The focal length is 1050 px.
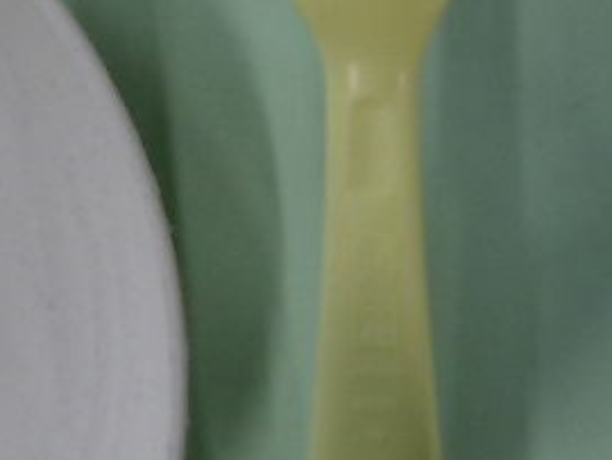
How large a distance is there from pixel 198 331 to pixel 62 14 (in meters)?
0.063

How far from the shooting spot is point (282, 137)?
0.584 ft

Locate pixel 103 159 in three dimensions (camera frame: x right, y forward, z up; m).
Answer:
(-0.032, 0.164, 0.011)

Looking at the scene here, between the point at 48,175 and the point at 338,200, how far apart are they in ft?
0.185

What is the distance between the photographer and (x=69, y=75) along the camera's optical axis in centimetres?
15.9

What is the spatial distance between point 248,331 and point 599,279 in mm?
61

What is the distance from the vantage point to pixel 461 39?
0.174 meters

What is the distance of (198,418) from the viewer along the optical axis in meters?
0.188

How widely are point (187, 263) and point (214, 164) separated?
0.018m

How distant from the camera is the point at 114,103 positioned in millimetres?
152

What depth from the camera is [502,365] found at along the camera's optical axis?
0.604 ft

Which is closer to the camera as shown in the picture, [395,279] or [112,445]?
[395,279]

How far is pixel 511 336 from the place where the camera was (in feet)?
0.600

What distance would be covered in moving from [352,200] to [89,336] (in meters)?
0.059

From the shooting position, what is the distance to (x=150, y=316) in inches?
6.51

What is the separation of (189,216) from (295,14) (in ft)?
0.128

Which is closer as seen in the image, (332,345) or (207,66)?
(332,345)

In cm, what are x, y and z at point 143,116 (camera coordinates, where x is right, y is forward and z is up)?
(-2.8, 17.9, 1.9)

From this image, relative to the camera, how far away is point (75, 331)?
0.595ft

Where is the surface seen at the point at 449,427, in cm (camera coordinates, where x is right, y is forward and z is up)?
(2.5, 18.7, -3.4)
